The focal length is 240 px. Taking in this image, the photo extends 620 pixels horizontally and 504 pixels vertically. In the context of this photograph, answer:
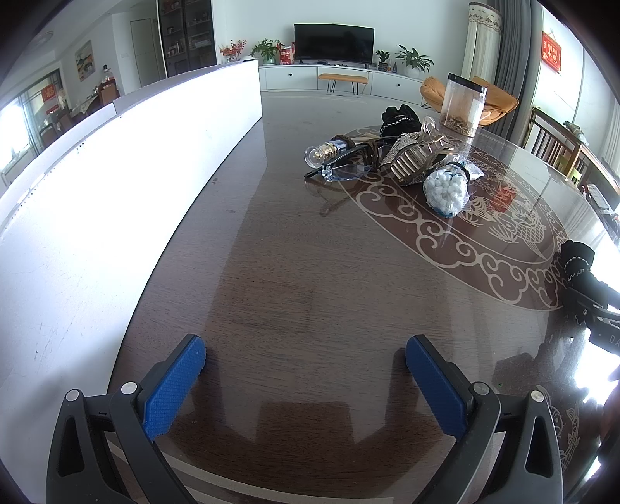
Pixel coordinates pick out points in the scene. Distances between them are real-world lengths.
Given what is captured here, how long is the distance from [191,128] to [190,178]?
0.05 metres

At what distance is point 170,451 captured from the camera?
81mm

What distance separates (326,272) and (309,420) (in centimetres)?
8.8

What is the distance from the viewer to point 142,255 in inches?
5.40

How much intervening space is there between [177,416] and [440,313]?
16.3cm

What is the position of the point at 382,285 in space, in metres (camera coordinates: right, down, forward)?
(0.049, 0.010, 0.142)

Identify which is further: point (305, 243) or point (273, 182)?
point (273, 182)

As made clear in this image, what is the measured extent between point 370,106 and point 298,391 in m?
0.50

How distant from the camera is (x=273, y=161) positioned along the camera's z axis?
9.25 inches

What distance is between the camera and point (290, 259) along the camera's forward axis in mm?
155

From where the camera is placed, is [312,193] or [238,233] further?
[312,193]

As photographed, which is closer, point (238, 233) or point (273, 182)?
point (238, 233)

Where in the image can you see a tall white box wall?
[96, 202]

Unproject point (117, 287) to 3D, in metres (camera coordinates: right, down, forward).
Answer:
(-0.114, 0.011, 0.114)

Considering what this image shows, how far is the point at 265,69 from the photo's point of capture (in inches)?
86.19

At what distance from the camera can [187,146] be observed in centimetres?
16.7

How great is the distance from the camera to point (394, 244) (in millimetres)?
163

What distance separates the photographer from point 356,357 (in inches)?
4.58

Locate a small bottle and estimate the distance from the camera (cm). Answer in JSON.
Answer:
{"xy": [326, 151], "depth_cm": 20.3}
